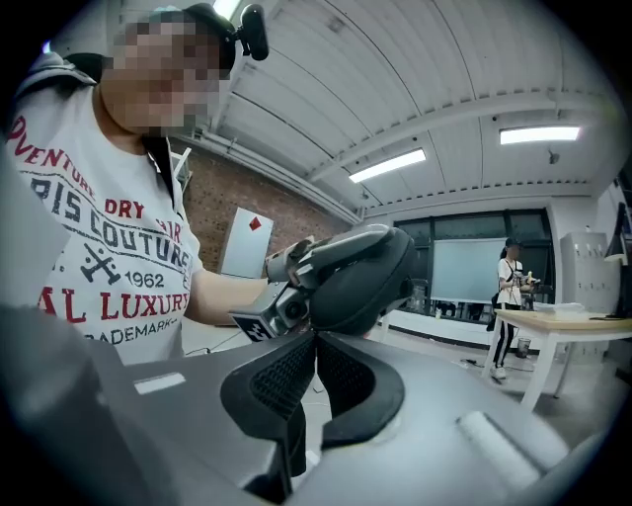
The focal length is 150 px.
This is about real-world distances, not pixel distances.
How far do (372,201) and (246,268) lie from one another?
3.164m

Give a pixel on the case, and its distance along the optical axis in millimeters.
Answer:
[360, 278], 119 millimeters

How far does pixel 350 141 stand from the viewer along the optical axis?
196.1 cm

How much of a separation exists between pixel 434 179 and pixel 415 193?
1.834 ft

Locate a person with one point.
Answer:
(509, 288)

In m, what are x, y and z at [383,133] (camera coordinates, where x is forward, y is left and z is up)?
(1.616, -0.908, 1.637)

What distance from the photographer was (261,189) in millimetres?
2517

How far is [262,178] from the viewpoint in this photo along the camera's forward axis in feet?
8.298

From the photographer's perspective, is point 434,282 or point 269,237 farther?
point 434,282

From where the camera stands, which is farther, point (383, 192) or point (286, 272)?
point (383, 192)

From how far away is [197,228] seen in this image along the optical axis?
6.135 feet

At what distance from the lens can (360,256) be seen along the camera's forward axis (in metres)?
0.135

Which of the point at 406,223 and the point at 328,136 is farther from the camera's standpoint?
the point at 406,223

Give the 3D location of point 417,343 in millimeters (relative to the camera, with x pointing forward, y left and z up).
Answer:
(2163, -1807, -1614)

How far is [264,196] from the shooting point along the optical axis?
2.561m

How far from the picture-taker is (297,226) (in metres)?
3.025

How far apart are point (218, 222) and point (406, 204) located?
3.732 meters

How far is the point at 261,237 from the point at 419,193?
3.178 m

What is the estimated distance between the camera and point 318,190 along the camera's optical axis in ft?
9.389
